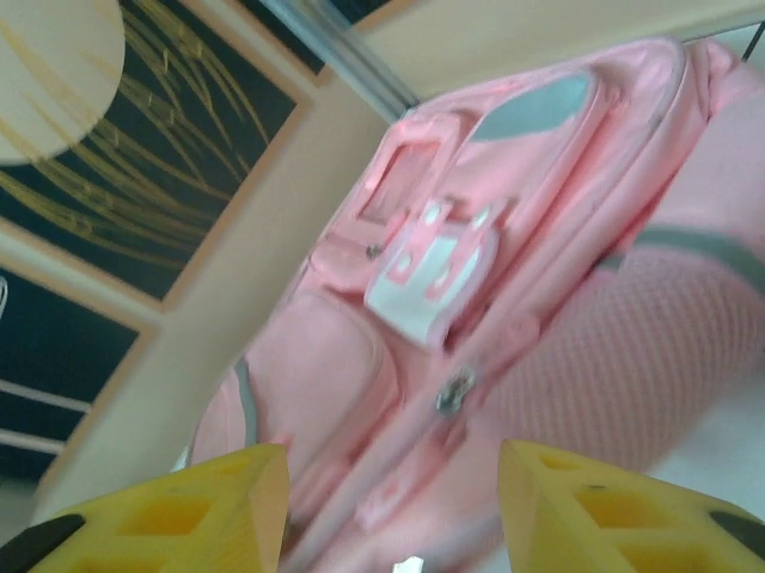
The lateral move that lines the hand up with the big soft pink fabric backpack at pixel (538, 269) is 6 cm right.
The forward offset of the big soft pink fabric backpack at pixel (538, 269) from the gripper's fingertips along the gripper's pointing direction is 10 cm.
